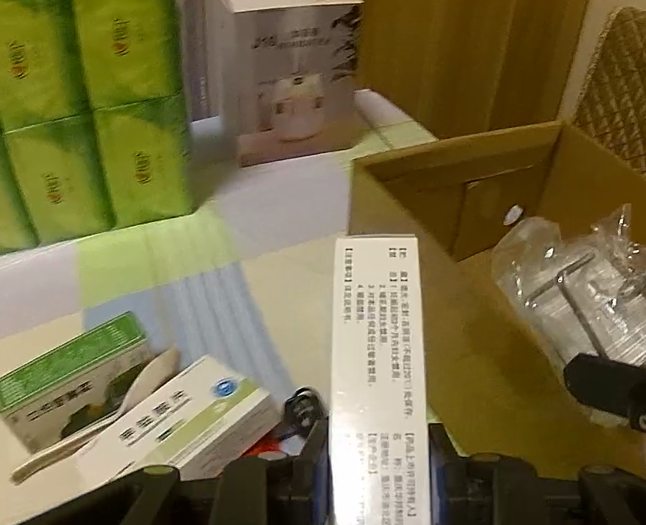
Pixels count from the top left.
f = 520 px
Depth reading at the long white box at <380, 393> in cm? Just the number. 10.6
